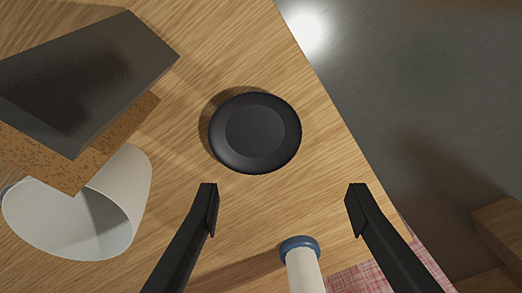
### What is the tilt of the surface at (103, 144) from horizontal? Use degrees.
90

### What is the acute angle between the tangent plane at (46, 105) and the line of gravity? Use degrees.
16

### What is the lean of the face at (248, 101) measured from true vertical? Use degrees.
69

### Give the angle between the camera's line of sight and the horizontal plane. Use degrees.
59

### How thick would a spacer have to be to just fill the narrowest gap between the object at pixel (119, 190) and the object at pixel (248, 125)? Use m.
0.10

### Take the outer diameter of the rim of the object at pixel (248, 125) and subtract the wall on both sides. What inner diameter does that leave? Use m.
0.14

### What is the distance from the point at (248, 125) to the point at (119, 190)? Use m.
0.19

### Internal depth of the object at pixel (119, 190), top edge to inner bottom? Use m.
0.12

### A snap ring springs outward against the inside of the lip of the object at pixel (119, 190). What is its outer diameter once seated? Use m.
0.14

